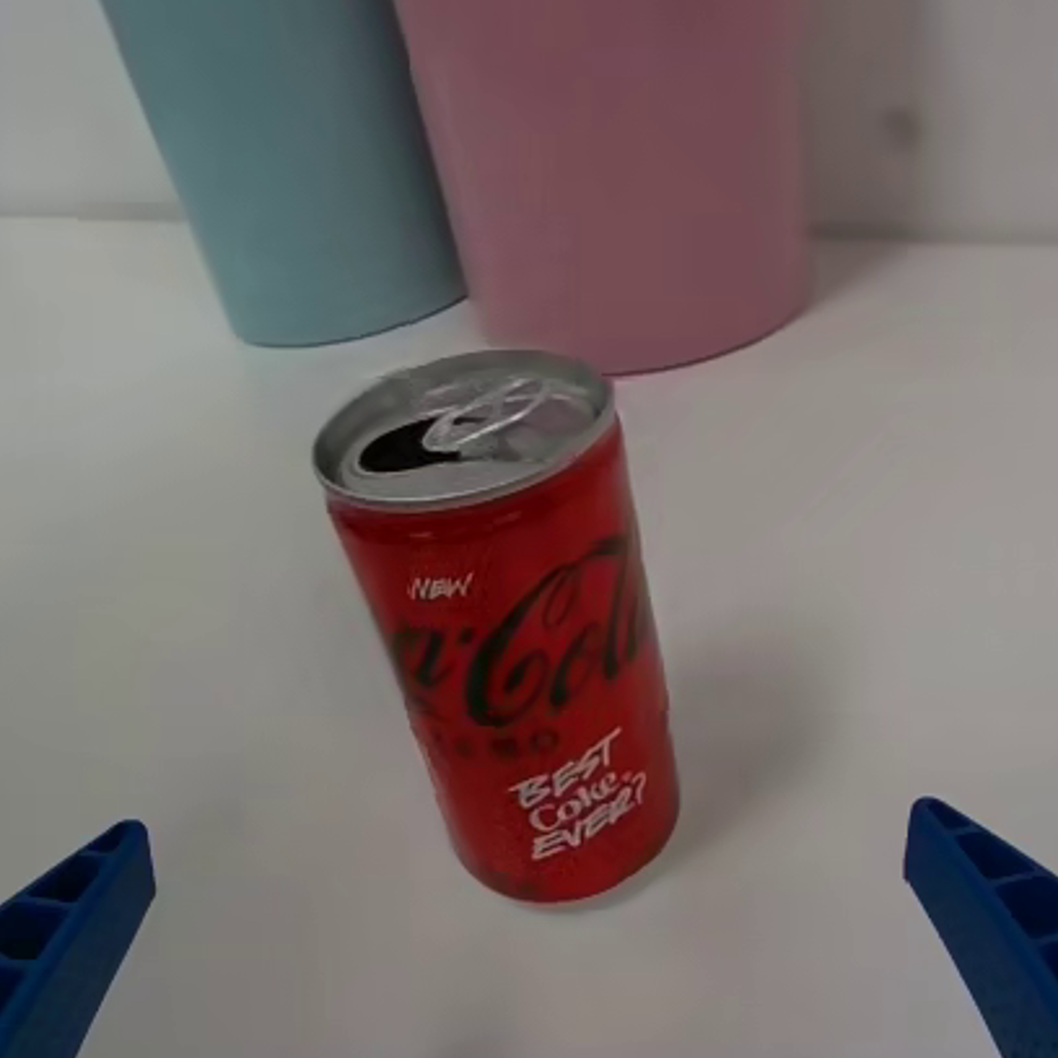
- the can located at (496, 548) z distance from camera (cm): 15.8
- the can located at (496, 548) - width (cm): 4.7
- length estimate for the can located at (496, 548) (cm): 10.8
